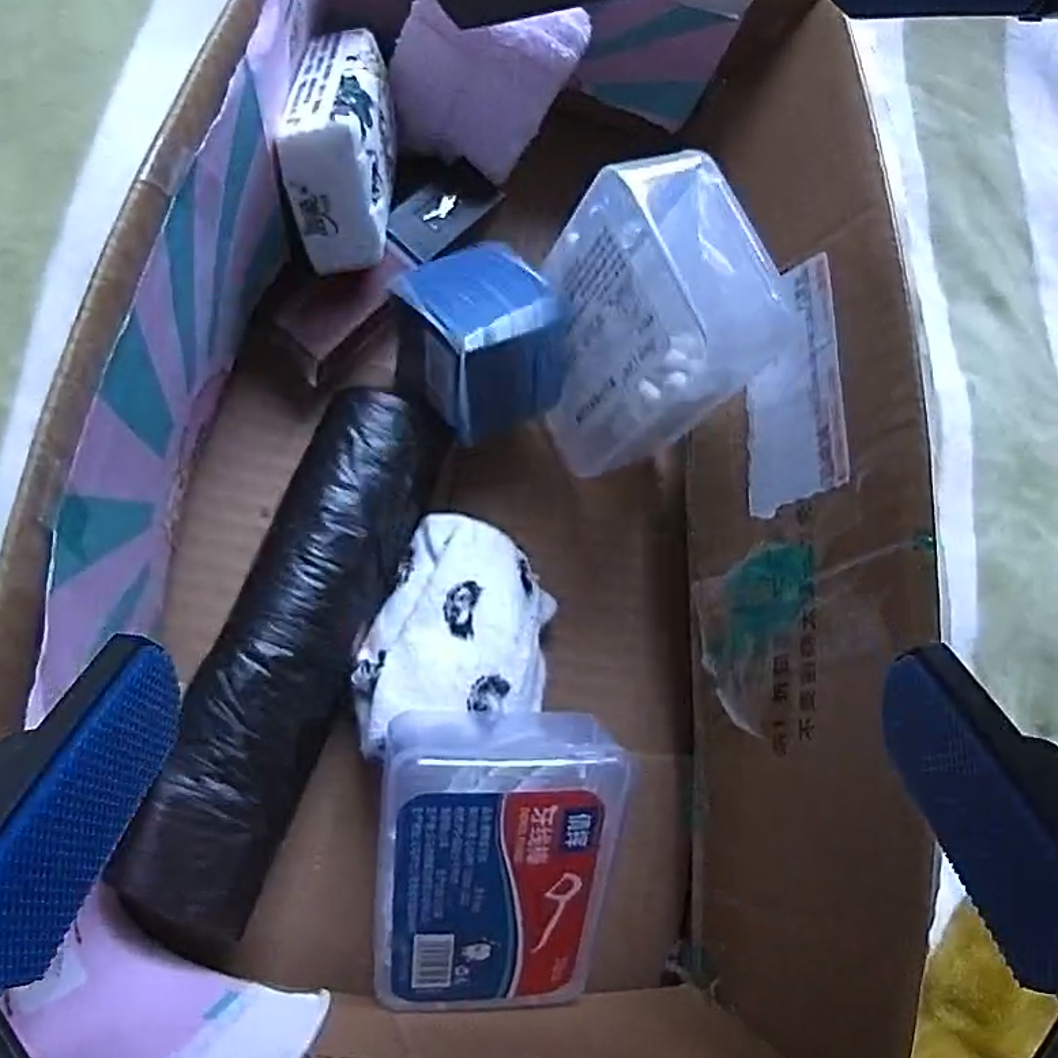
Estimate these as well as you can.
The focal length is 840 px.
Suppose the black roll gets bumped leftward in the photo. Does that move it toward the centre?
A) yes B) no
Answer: B) no
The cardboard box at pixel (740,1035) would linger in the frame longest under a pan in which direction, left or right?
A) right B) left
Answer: A) right
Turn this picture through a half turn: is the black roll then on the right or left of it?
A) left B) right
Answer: B) right
